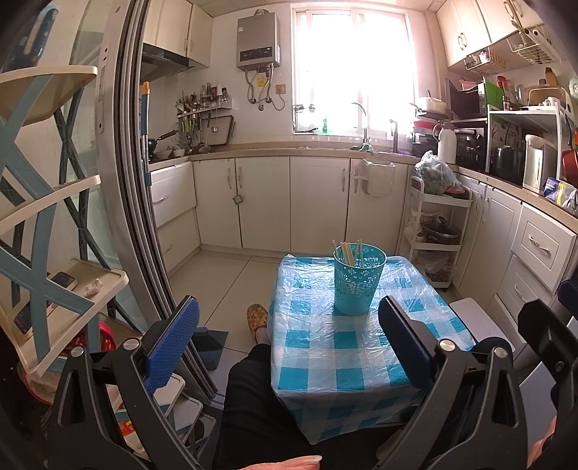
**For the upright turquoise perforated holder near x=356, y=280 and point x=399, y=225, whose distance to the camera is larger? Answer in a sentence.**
Of the upright turquoise perforated holder near x=356, y=280 and point x=399, y=225, the one sitting further away is point x=399, y=225.

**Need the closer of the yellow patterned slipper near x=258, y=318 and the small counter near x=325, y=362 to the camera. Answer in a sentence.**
Between the yellow patterned slipper near x=258, y=318 and the small counter near x=325, y=362, the lens is nearest to the small counter.

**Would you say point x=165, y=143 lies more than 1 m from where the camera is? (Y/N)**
Y.

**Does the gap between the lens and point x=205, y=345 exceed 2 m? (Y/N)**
N.

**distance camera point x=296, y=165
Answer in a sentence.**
Relative to the camera, point x=296, y=165 sits at a depth of 1.32 m.

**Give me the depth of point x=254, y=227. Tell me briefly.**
From the lens, point x=254, y=227 is about 1.55 m away.

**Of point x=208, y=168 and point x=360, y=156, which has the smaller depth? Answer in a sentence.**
In the comparison between point x=208, y=168 and point x=360, y=156, the closer to the camera is point x=360, y=156.

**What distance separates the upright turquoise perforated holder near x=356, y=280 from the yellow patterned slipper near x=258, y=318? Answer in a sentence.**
As the crow flies, the upright turquoise perforated holder near x=356, y=280 to the yellow patterned slipper near x=258, y=318 is 0.59 m.

